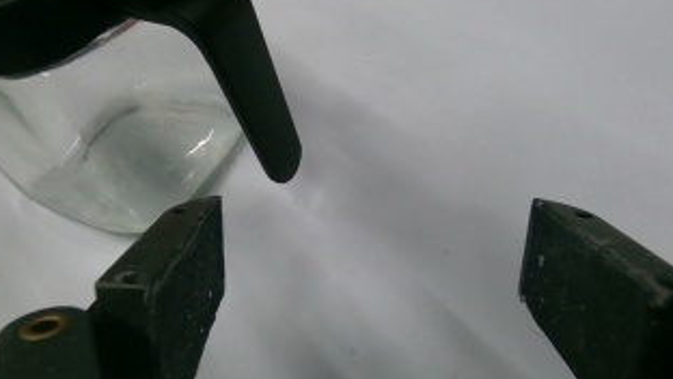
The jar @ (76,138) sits 7.3 in from the camera.
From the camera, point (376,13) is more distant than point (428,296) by 3.9 in.
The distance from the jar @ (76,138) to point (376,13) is 5.7 in.
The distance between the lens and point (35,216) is 6.4 in.
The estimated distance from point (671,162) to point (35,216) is 8.5 in.
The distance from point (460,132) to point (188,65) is 4.9 in.
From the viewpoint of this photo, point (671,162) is 6.0 in away.
